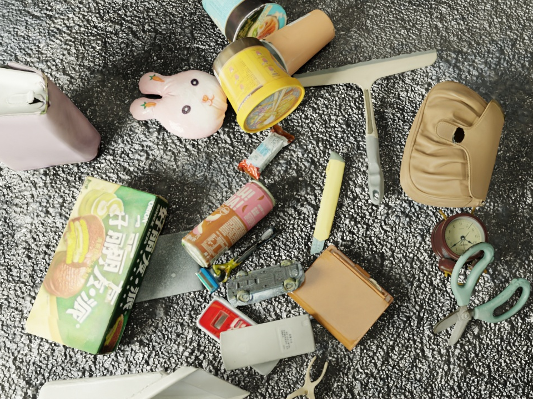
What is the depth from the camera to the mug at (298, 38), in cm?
87.7
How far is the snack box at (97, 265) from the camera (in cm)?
74.7
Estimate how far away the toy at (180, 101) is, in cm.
84.4
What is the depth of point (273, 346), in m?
0.733
